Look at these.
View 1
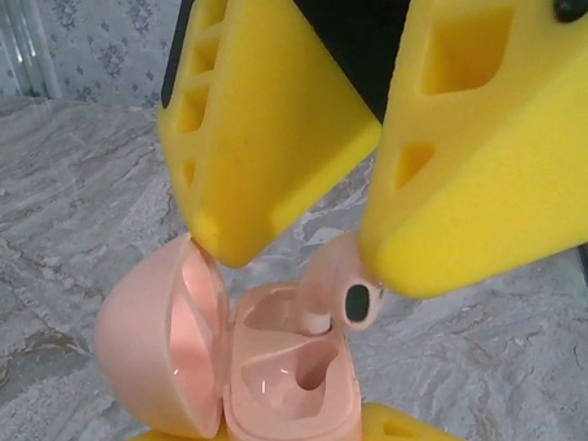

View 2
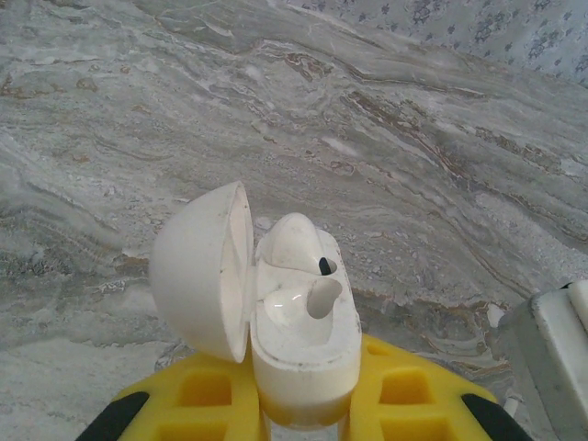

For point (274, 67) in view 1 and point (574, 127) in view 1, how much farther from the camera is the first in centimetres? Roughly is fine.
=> 5 cm
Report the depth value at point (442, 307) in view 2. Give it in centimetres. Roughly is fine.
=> 25 cm
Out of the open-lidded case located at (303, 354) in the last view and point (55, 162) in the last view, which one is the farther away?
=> Point (55, 162) in the last view
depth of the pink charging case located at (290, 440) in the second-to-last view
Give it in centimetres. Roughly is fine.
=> 7 cm
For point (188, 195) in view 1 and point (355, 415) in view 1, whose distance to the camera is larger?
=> Point (188, 195) in view 1
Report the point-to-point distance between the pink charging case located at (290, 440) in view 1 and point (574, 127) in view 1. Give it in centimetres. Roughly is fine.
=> 5 cm
